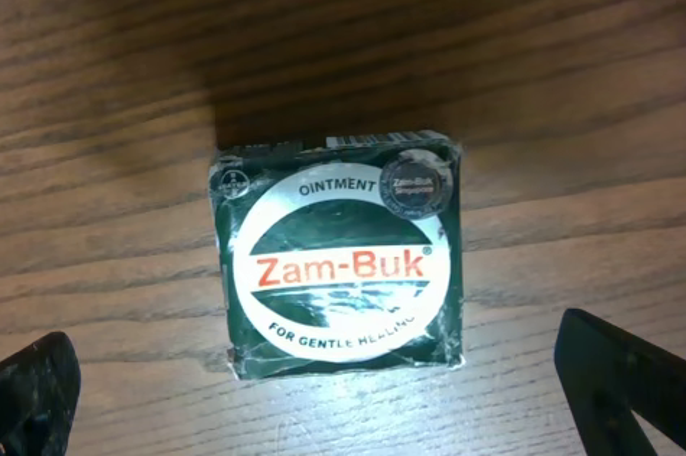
### hand lined up w/ the packet at pixel [335, 212] to within 0.04 metres? Answer yes or no.
Yes.

### Please estimate how far the packet at pixel [335, 212] lies ahead of the gripper tips along its pointing axis. Report lengths in m.
0.033 metres.

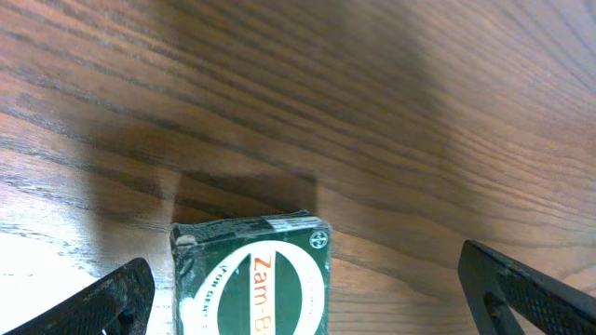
### hand lined up w/ the green box at pixel [253, 261] to within 0.04 metres? Answer yes or no.
Yes.

### Please estimate how far the green box at pixel [253, 261] lies ahead of the gripper tips along its pointing axis. Report lengths in m.
0.011 metres.

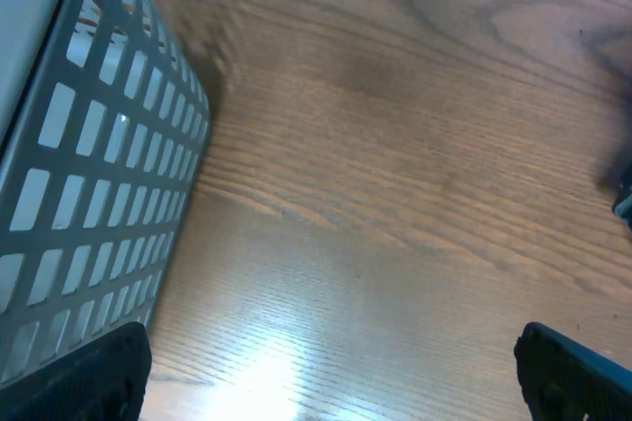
### Please estimate how far the grey lattice basket at pixel [62, 249] lies ahead of the gripper tips along its pointing axis. Report lengths in m.
0.089 metres.

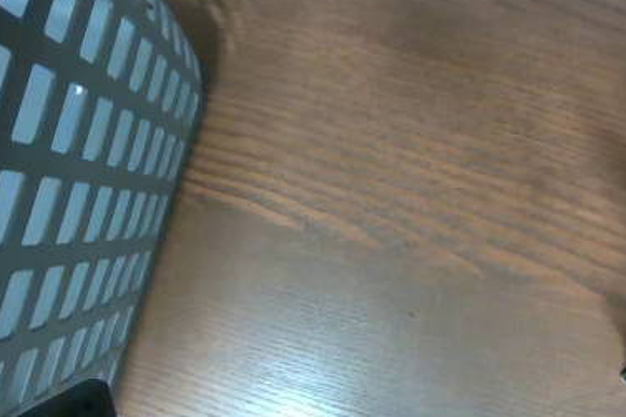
### Please estimate how far the grey lattice basket at pixel [19, 73] lies ahead of the gripper tips along its pointing axis. Report lengths in m.
0.103 metres.

